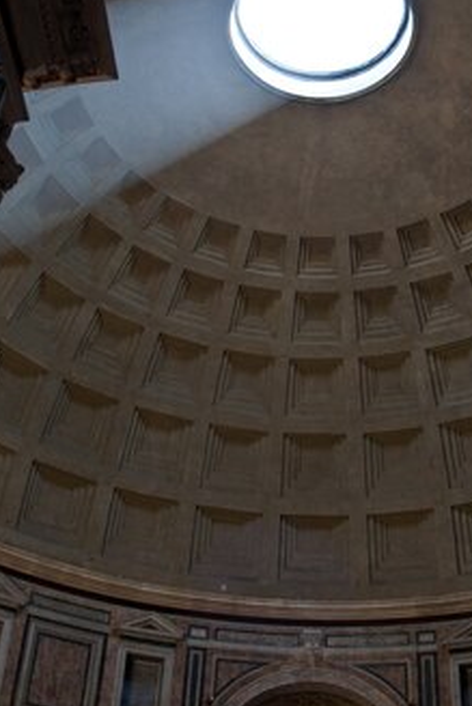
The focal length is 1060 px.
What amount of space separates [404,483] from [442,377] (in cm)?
231

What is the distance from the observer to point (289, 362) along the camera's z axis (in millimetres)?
22142

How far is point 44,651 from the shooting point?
19.4m

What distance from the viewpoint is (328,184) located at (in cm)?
2112

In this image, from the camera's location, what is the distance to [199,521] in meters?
21.7

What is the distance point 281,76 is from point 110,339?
248 inches

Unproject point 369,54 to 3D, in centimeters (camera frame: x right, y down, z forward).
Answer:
(265, -595, 2061)

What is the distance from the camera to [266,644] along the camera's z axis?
20.6 metres

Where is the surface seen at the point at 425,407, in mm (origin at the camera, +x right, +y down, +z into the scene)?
(3868, 1116, 21475)

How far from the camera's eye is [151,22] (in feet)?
62.7

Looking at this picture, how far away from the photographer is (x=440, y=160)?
66.0 ft

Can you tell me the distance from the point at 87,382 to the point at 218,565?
452 centimetres

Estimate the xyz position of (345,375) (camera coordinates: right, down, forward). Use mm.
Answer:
(2292, 465, 21996)

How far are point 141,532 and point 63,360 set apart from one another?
3.80 meters

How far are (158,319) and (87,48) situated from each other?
1229 centimetres

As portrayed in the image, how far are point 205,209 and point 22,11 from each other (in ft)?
40.8

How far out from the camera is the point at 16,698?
18774 mm

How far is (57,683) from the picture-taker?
1933 centimetres
